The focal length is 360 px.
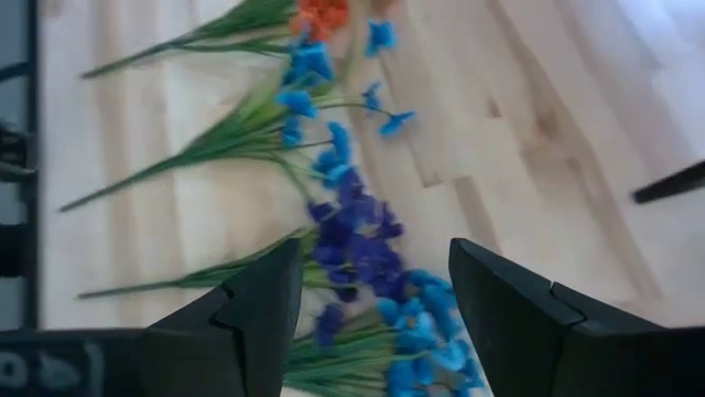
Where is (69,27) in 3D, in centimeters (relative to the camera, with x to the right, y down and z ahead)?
(-32.3, -19.4, 40.9)

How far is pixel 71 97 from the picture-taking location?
0.381 m

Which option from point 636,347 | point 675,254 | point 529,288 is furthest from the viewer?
point 675,254

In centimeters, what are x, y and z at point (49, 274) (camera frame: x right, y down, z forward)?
(-28.0, 7.3, 32.9)

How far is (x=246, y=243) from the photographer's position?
1.036ft

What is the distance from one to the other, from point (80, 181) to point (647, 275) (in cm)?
50.7

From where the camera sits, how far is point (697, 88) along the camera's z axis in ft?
0.996

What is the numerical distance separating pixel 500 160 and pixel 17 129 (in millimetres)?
457

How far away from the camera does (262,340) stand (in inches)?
2.78

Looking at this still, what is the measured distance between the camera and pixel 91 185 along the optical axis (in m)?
0.349

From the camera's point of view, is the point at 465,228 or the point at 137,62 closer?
the point at 465,228

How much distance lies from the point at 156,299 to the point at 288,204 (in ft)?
0.463

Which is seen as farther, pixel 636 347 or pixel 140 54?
pixel 140 54

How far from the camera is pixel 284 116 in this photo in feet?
1.075

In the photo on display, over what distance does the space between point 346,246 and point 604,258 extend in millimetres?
204

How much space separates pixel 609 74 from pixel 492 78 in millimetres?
101

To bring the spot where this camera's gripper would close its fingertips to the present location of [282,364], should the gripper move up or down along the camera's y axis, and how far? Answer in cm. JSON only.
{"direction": "down", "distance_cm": 2.2}

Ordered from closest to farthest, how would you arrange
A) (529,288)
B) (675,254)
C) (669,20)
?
(529,288) → (675,254) → (669,20)

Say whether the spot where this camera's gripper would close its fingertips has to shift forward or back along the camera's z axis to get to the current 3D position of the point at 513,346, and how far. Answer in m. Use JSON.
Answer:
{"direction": "back", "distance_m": 0.036}

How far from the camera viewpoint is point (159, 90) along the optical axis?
370 mm

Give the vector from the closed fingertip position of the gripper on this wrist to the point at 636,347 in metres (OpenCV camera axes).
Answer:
(0.026, 0.001, -0.064)

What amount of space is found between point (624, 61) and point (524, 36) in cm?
8.8

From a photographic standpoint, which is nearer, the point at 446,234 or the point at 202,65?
the point at 446,234

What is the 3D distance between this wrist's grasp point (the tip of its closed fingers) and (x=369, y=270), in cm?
14.1

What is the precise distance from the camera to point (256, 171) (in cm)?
33.2

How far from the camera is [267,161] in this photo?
1.093 ft

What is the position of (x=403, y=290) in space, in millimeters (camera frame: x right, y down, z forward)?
(41, 72, 270)
